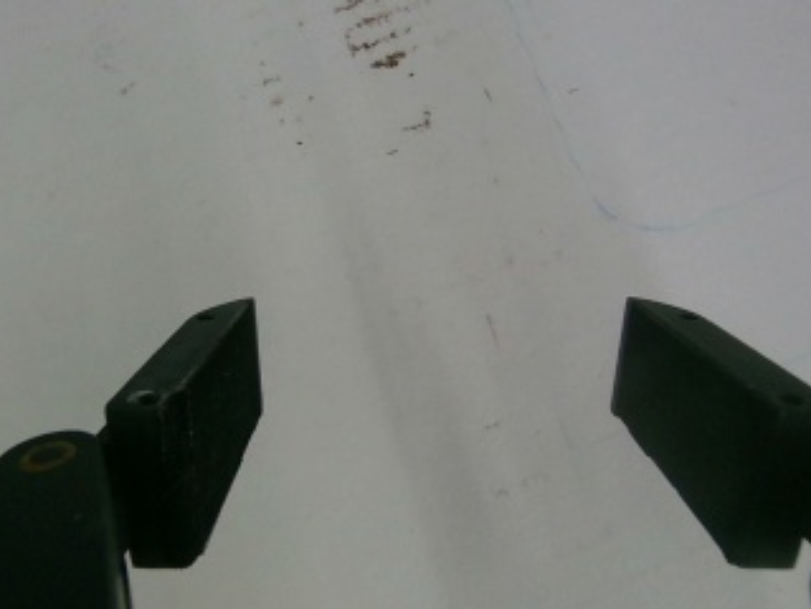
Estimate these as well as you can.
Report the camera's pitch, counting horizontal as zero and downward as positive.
82°
